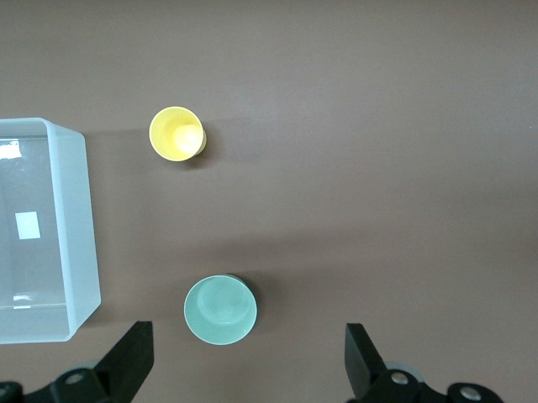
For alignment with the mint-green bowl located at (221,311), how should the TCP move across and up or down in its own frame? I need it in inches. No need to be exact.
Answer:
left: 3 in, then down: 6 in
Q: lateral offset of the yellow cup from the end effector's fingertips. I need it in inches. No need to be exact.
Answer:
left: 6 in
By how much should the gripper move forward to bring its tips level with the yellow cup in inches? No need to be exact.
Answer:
15 in
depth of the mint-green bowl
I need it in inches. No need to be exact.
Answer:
23 in
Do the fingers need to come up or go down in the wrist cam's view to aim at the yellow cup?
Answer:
up
